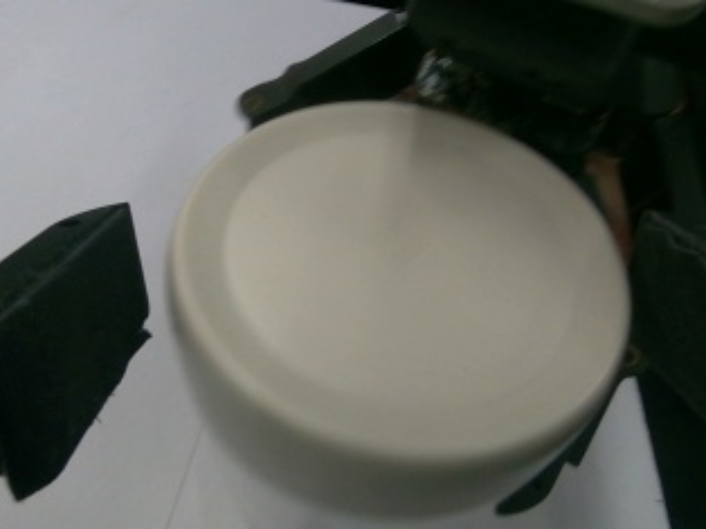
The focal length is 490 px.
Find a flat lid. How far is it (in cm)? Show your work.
Pixel: (394, 305)
Edge pixels: (174, 309), (628, 309)
Apparent span = 628 - 174 = 454 px
Real span ~ 7.1 cm
Distance from the camera = focal length * real span / apparent span = 490 * 7.1 / 454 = 7.7 cm
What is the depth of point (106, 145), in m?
0.308
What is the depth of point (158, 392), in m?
0.213
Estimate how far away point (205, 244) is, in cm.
8.0
